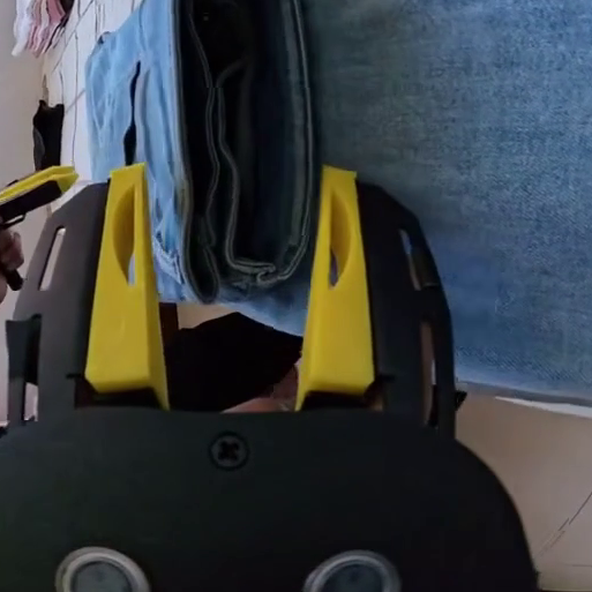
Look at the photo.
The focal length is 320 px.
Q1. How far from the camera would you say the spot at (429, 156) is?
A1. About 126 mm.

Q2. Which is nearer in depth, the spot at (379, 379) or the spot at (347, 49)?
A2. The spot at (379, 379).

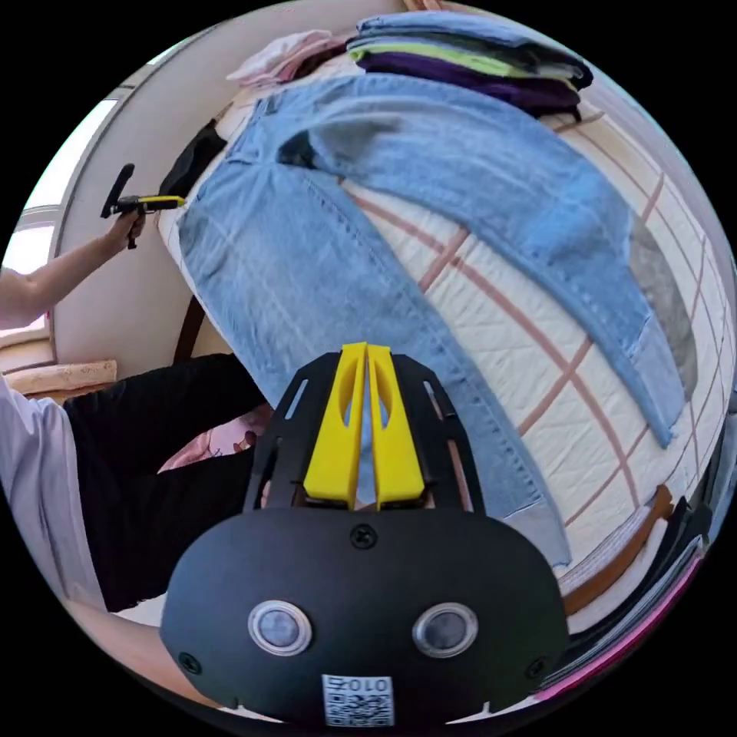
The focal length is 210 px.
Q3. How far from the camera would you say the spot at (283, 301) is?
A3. About 263 mm.

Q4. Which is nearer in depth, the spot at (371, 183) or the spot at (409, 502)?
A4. The spot at (409, 502).

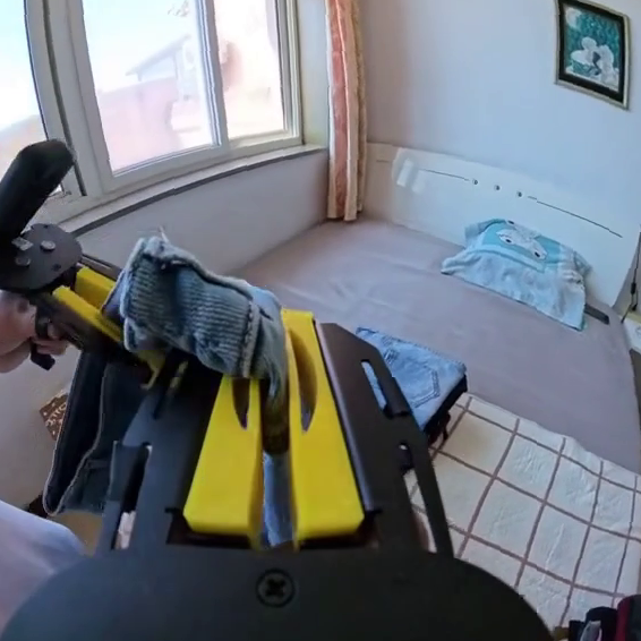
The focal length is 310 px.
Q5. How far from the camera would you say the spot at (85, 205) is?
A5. About 1069 mm.

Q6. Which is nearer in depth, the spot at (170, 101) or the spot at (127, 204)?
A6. The spot at (127, 204).

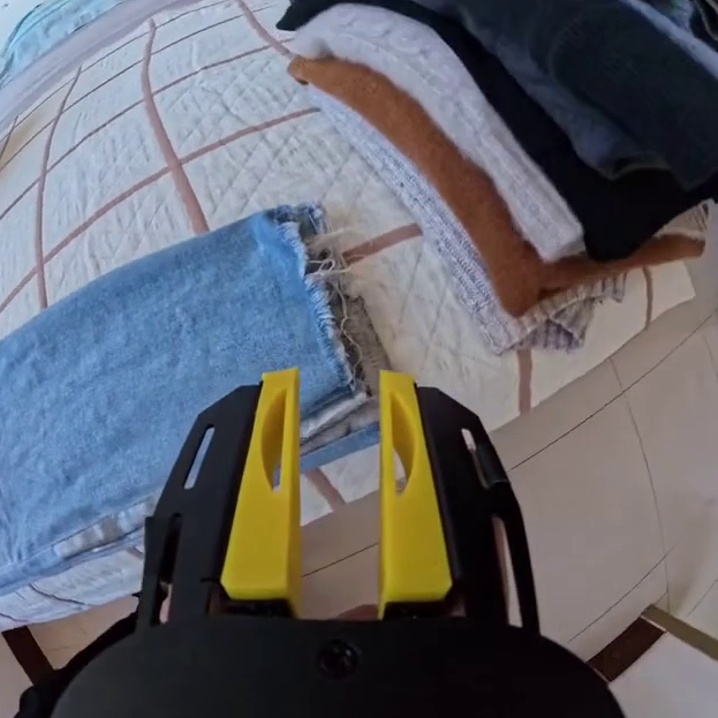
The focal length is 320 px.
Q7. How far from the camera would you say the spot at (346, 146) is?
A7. About 292 mm.

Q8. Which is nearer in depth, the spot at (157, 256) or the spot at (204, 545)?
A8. The spot at (204, 545).

